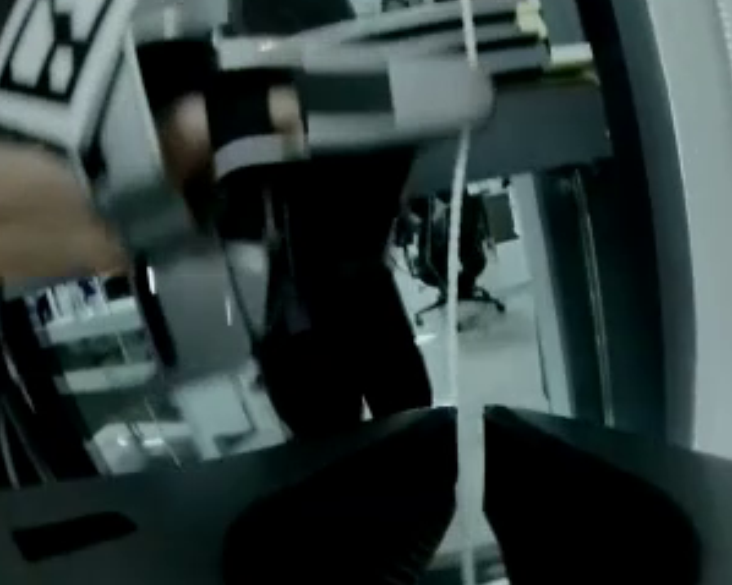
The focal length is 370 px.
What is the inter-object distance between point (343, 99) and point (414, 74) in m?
0.028

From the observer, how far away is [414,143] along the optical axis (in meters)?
0.129

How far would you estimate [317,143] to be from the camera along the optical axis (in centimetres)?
12.0

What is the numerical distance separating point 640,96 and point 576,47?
0.200 feet

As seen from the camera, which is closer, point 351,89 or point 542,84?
point 351,89

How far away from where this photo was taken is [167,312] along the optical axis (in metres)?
0.135

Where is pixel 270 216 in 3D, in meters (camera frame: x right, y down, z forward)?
(-0.038, -0.028, 0.144)

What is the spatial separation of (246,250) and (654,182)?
25.3 centimetres

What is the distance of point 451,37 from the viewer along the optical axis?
0.217m

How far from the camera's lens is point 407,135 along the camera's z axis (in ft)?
0.412

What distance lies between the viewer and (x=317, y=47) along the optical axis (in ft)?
0.367

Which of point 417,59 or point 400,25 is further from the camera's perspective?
point 400,25

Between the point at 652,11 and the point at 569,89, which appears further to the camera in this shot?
the point at 569,89

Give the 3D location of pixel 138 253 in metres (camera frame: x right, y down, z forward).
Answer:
(-0.079, -0.011, 0.124)

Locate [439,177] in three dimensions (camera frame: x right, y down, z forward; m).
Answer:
(0.051, -0.083, 0.255)

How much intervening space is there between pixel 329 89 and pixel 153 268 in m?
0.086

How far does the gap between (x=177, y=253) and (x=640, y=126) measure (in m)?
0.271

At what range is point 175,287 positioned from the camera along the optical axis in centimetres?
13.1

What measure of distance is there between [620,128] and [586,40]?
7.2 centimetres

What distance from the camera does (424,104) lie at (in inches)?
4.83

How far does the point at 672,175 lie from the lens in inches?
7.40
